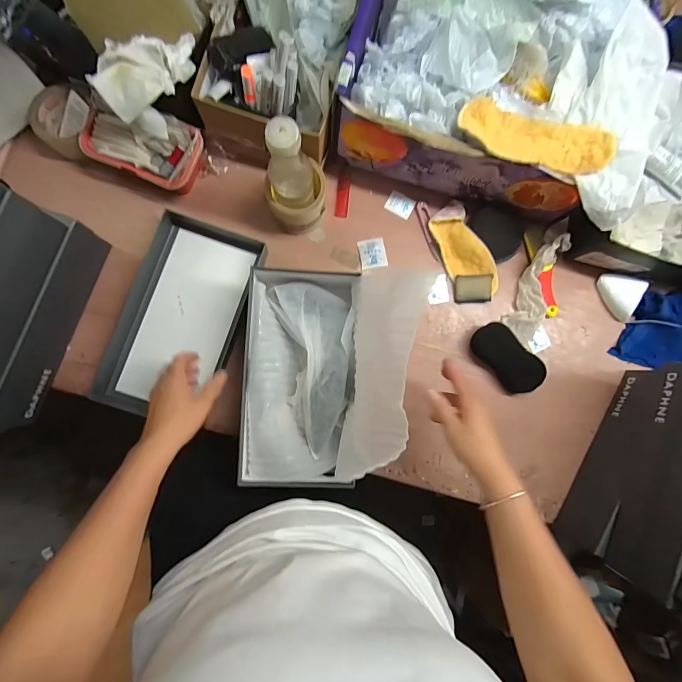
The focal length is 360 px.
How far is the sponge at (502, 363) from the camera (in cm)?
58.4
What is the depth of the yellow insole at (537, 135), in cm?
46.7
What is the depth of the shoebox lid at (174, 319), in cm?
55.9
